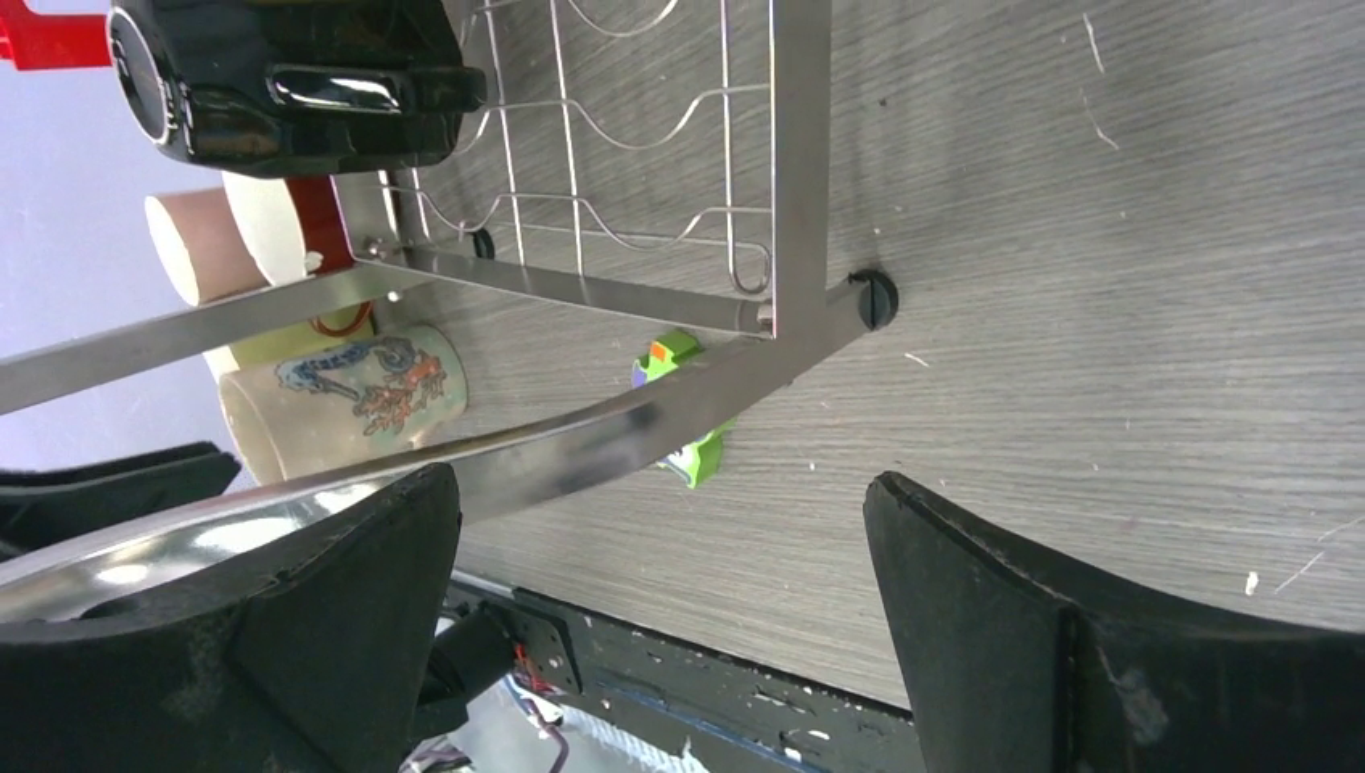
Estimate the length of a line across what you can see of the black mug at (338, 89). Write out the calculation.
Actual size ≈ 13.3 cm
Opposite edges: (123, 89), (485, 89)
Apparent size = 485 - 123 = 362 px
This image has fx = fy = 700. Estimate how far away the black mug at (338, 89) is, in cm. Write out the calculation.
Depth = focal length · actual size / apparent size = 700 · 13.3 / 362 = 25.7 cm
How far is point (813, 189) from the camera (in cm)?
20.4
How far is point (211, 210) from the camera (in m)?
0.499
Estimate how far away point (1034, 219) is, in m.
0.220
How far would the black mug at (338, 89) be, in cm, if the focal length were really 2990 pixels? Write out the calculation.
Depth = focal length · actual size / apparent size = 2990 · 13.3 / 362 = 109.9 cm
